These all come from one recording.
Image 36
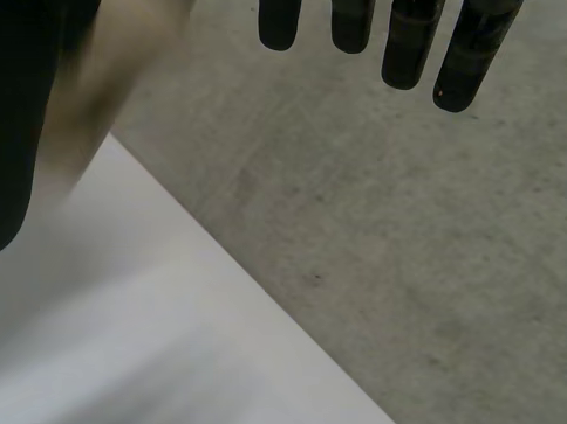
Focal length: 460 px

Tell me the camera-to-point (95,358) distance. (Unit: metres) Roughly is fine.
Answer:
0.40 m
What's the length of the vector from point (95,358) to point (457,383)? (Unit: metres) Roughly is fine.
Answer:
0.49 m
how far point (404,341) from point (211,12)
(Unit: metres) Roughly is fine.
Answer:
0.59 m
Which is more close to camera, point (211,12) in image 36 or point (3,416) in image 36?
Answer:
Point (3,416) in image 36
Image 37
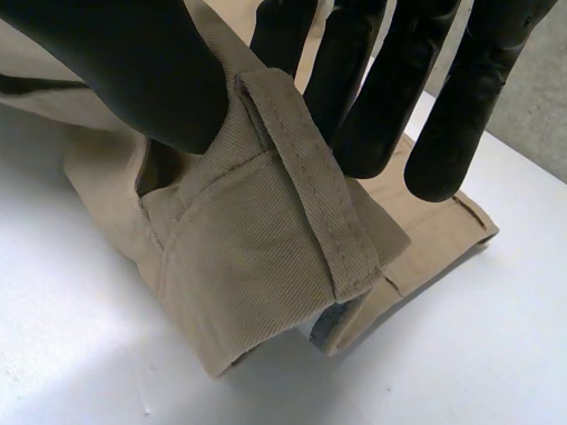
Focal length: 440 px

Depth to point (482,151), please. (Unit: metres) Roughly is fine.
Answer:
0.57 m
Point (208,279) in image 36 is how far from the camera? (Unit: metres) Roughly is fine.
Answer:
0.65 m
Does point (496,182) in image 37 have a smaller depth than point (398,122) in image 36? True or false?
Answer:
True
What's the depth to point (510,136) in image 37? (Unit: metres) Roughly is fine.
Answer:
0.63 m
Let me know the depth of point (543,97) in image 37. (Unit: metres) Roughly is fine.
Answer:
0.58 m
